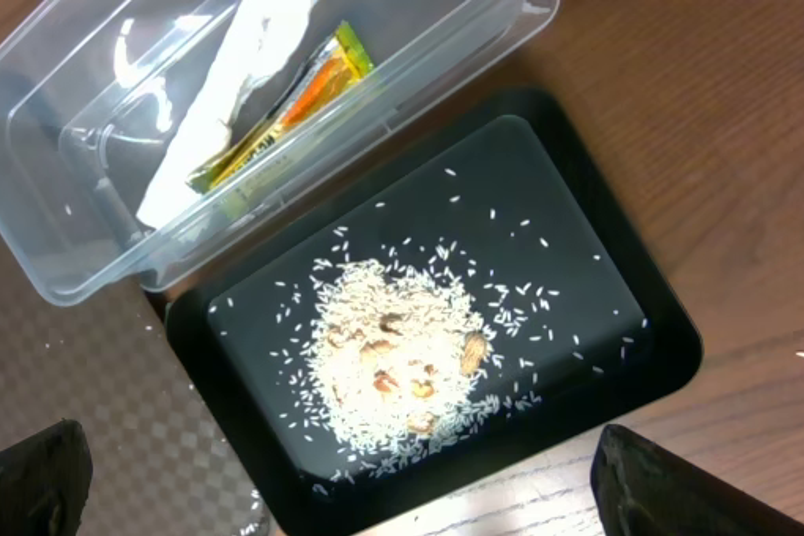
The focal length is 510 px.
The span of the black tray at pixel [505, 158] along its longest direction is 283 millimetres.
